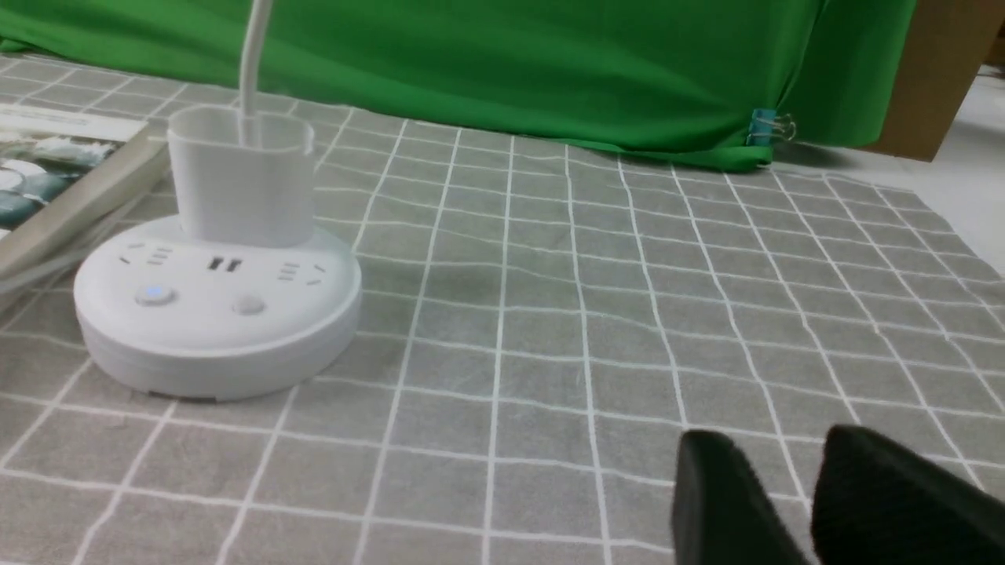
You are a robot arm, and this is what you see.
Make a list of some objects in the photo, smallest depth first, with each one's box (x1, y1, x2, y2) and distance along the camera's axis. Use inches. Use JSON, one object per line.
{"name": "white round plastic device", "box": [74, 216, 361, 400], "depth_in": 12.8}
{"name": "book", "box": [0, 104, 169, 282], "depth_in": 15.4}
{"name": "green cloth", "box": [0, 0, 915, 170], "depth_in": 25.0}
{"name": "blue binder clip", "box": [746, 108, 796, 146], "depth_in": 25.6}
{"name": "brown cardboard box", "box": [865, 0, 1005, 161], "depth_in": 27.6}

